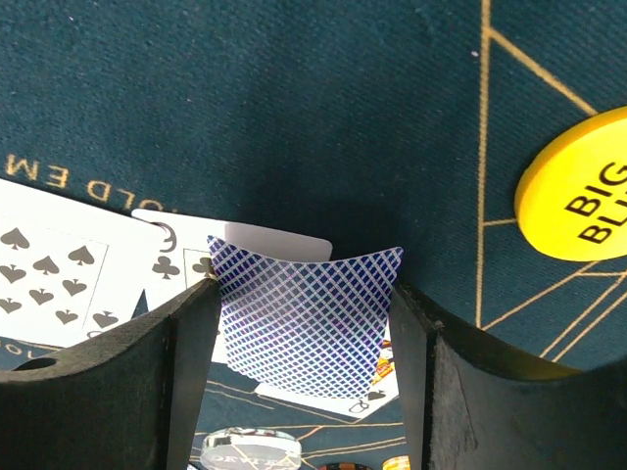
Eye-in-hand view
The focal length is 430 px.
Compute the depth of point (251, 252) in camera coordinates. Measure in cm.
~12.9 centimeters
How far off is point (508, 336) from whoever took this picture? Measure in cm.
~16.9 centimeters
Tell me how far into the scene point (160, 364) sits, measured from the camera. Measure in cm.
~9.4 centimeters
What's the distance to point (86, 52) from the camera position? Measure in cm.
~9.6 centimeters
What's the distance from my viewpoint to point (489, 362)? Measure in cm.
~7.5 centimeters
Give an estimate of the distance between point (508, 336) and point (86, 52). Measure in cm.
~17.0 centimeters
